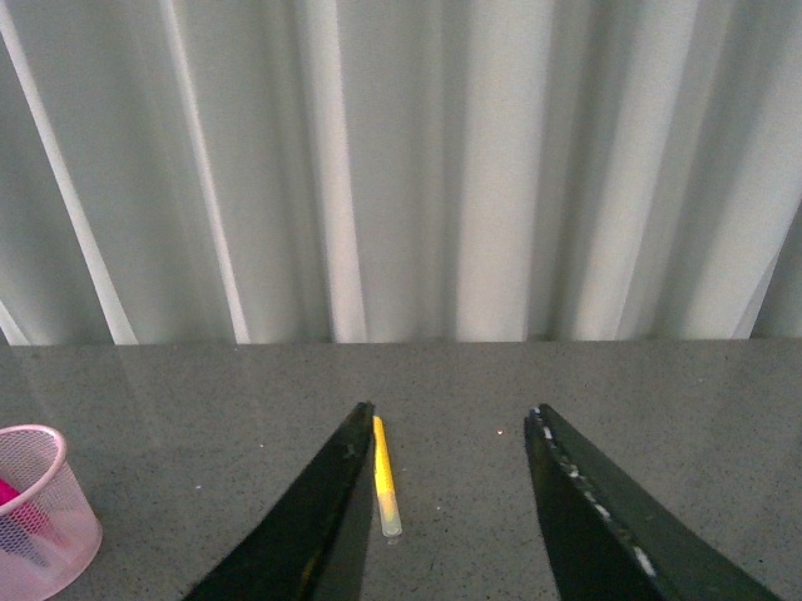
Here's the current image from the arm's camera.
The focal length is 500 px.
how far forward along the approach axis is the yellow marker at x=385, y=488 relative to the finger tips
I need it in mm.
Around 221 millimeters forward.
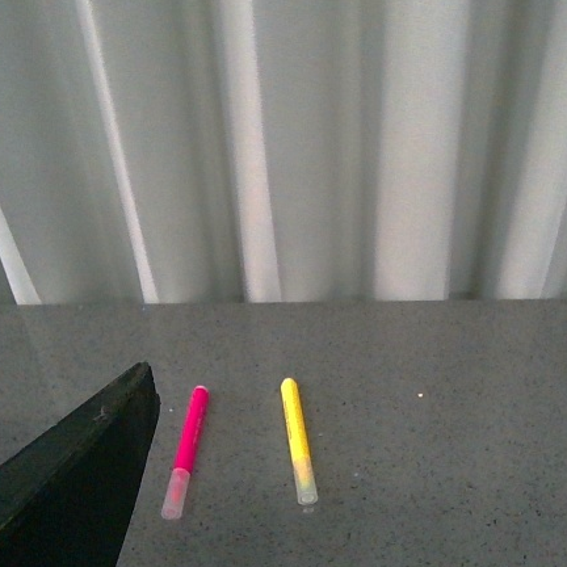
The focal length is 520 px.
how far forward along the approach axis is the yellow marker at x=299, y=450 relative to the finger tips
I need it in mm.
Around 227 millimeters forward.
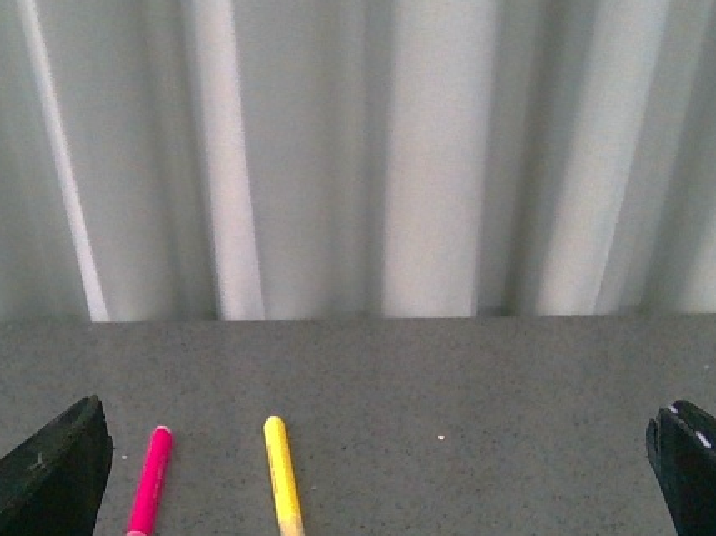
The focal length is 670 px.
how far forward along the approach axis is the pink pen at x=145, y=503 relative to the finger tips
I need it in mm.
Around 230 millimeters forward.
